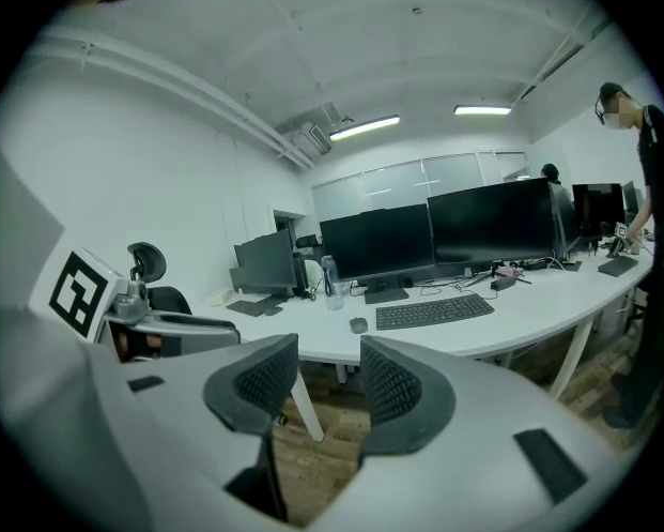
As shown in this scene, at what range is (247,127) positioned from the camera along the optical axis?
1600 mm

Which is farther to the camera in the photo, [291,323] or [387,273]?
[387,273]

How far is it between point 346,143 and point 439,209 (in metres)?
3.234

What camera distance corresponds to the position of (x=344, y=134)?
2232 mm

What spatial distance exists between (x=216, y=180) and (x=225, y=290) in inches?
52.23

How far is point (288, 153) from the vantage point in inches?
98.04

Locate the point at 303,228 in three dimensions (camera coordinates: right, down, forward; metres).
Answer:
(-0.662, -0.857, 3.606)

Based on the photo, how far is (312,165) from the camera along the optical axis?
10.334 ft

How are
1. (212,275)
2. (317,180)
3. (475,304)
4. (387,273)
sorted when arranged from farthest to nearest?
1. (317,180)
2. (212,275)
3. (387,273)
4. (475,304)

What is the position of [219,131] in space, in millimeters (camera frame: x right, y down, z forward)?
(-1485, -1765, 1471)

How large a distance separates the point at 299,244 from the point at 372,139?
265.9 centimetres

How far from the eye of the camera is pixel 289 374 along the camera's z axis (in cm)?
8.6

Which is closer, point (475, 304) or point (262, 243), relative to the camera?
point (475, 304)

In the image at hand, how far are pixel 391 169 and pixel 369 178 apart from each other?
481mm

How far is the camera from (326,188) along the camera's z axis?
10.741ft

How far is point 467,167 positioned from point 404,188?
139.1cm

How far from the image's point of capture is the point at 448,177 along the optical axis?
2.456m

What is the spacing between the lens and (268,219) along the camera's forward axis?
2342mm

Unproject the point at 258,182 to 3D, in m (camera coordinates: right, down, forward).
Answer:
(-1.131, -1.272, 2.173)

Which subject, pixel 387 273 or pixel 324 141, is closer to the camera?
pixel 387 273

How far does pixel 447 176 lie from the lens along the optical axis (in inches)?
96.77

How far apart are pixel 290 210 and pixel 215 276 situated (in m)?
1.911

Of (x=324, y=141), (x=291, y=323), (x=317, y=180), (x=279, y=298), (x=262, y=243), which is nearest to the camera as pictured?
(x=291, y=323)
